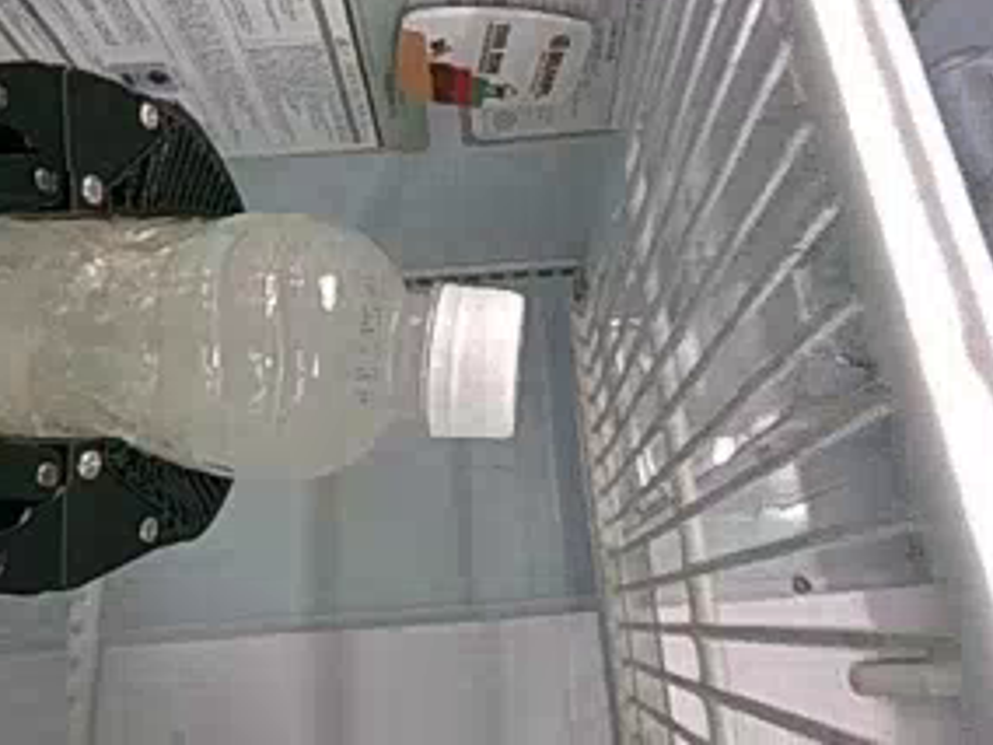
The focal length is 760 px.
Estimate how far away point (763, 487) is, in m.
0.171
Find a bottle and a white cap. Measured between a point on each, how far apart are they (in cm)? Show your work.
Bottle: at (229, 341), depth ≈ 13.1 cm
White cap: at (480, 316), depth ≈ 14.6 cm
Difference across the image ≈ 4.4 cm
Depth difference = 14.6 - 13.1 = 1.5 cm
Distance = √(difference across the image² + depth difference²) = √(4.4² + 1.5²) = 4.6 cm
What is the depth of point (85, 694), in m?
0.380
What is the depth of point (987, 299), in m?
0.094
